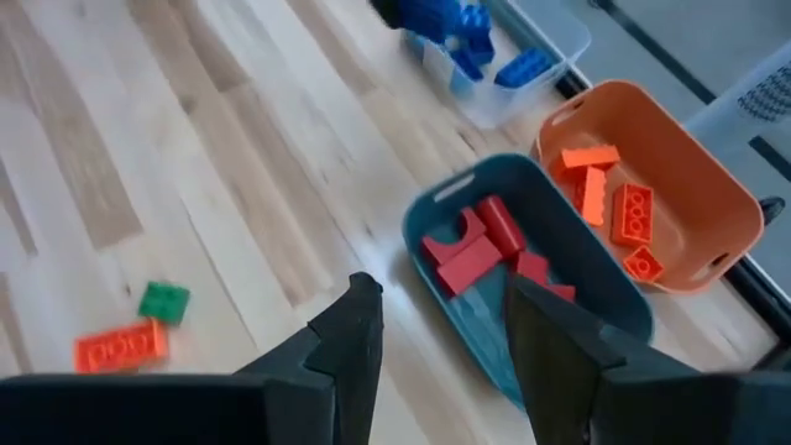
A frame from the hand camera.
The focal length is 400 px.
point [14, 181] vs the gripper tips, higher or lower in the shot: Higher.
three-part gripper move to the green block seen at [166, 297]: 22.2 cm left, 12.9 cm down and 21.6 cm forward.
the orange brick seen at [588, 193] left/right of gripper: Right.
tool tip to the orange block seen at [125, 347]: 34.3 cm.
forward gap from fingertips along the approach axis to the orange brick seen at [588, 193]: 30.2 cm.
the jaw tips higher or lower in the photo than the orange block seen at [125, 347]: Higher.
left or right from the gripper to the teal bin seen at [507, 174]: Right.
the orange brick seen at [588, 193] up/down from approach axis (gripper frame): 5.8 cm down.
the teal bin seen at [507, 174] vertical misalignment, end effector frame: 3.4 cm down.
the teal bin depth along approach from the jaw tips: 28.5 cm.
